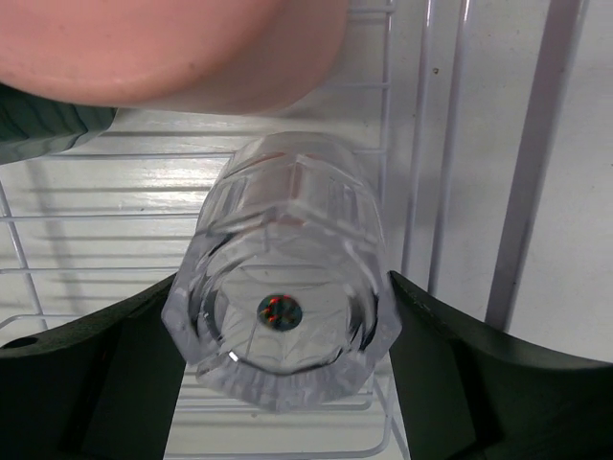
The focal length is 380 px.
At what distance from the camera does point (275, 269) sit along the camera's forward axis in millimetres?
104

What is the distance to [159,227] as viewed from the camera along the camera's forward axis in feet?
0.71

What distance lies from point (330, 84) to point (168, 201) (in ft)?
0.36

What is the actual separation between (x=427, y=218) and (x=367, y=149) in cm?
5.3

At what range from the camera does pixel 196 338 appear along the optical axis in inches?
4.31

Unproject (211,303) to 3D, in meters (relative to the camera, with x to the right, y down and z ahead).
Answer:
(-0.027, 0.020, 0.108)

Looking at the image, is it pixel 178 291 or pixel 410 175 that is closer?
pixel 178 291

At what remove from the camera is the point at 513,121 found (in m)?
0.19

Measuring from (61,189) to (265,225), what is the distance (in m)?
0.17

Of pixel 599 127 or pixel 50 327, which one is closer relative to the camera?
pixel 599 127

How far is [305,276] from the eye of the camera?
10.5 centimetres

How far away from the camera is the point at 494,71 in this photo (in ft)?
0.59

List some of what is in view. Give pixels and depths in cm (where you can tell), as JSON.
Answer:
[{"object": "salmon-pink tumbler", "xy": [173, 49], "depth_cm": 4.4}, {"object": "dark teal mug", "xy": [48, 129]}, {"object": "clear faceted glass", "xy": [283, 317]}]

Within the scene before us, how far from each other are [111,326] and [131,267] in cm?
15.3

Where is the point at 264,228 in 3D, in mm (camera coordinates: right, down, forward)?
(-11, -1, 99)

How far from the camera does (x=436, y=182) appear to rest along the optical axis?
7.98 inches

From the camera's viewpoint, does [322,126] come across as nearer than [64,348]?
No

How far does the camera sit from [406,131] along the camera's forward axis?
0.19 meters
